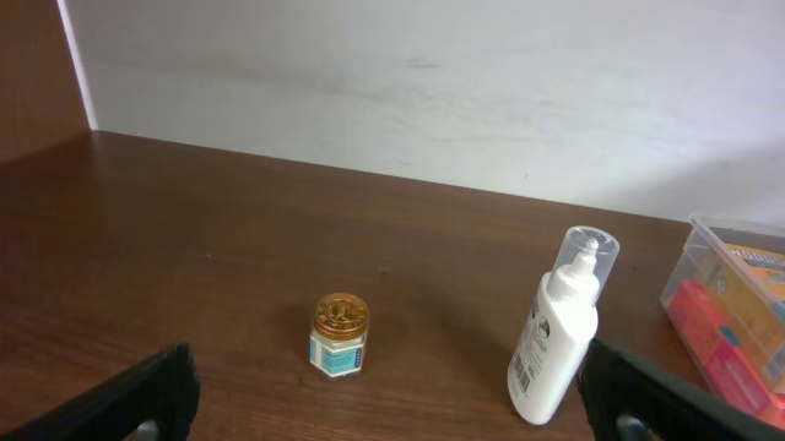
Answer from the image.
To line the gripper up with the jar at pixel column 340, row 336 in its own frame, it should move 1.4 in left and 4.6 in down.
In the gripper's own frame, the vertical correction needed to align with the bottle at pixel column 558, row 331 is 3.5 in down.
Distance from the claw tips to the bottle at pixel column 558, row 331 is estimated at 6.7 in.
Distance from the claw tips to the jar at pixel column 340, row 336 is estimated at 7.2 in.
